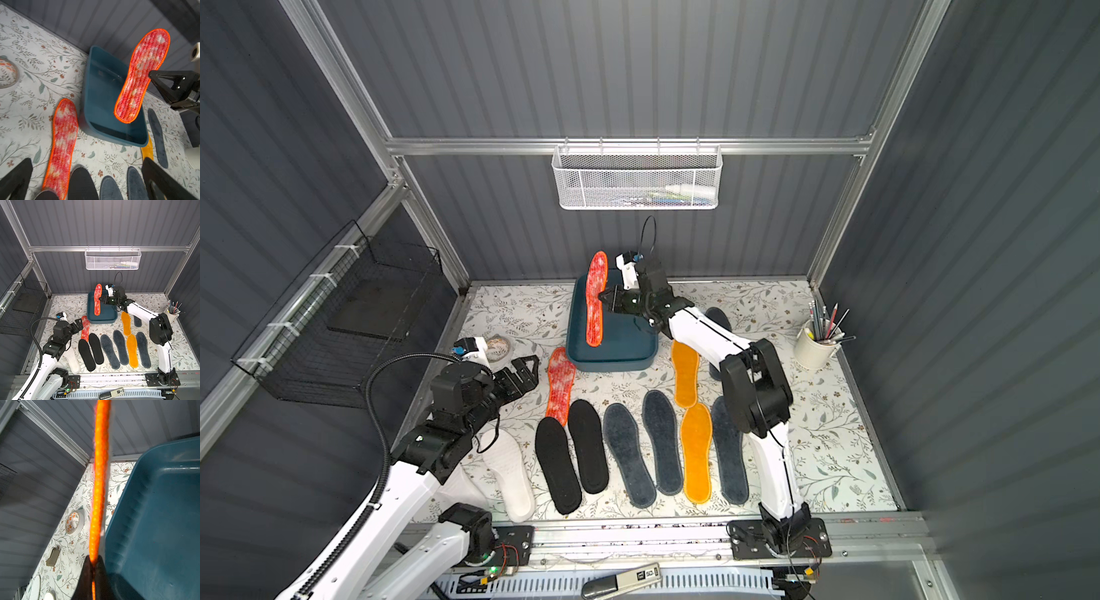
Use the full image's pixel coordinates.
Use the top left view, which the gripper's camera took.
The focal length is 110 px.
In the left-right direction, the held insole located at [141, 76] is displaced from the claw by 12.9 centimetres to the right.
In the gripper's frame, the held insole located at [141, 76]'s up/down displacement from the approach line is 1.5 centimetres up.
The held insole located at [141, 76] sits 26.4 centimetres from the camera.
